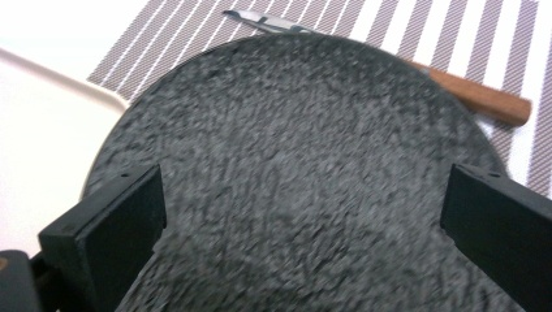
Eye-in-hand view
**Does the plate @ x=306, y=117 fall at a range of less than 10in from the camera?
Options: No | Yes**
Yes

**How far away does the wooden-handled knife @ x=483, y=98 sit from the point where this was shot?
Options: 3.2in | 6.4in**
6.4in

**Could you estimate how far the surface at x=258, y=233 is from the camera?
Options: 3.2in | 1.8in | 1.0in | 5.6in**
5.6in

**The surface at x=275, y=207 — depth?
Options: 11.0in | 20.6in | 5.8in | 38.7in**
5.8in

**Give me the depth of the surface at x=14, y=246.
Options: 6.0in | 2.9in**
6.0in

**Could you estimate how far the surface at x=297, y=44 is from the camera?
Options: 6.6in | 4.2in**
6.6in

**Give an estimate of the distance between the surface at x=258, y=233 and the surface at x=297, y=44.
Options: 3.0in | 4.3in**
4.3in

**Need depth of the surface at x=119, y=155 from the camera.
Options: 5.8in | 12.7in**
5.8in

